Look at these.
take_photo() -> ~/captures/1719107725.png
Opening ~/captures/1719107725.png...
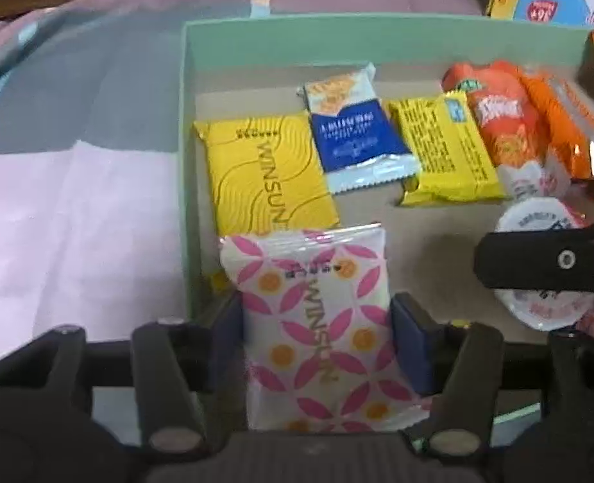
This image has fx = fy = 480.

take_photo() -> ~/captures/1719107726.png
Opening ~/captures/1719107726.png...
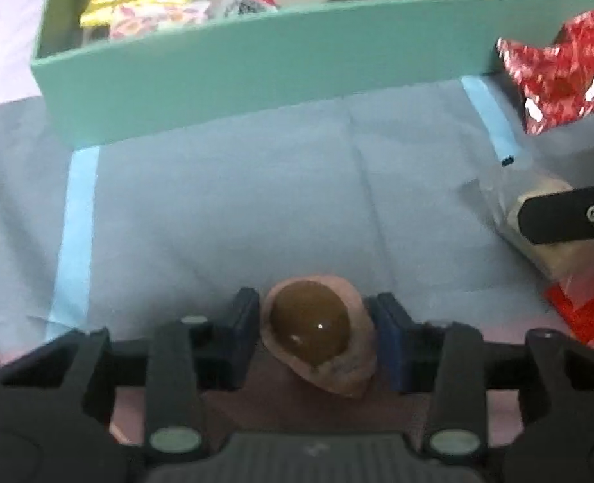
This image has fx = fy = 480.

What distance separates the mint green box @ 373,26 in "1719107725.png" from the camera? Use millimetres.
about 272 millimeters
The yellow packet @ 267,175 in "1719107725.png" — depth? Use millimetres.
about 237 millimeters
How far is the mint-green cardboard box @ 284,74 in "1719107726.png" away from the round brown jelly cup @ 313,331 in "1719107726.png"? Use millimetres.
about 122 millimeters
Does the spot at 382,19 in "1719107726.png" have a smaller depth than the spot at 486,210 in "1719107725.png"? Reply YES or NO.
YES
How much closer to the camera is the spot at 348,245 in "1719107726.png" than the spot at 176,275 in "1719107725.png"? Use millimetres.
35 millimeters
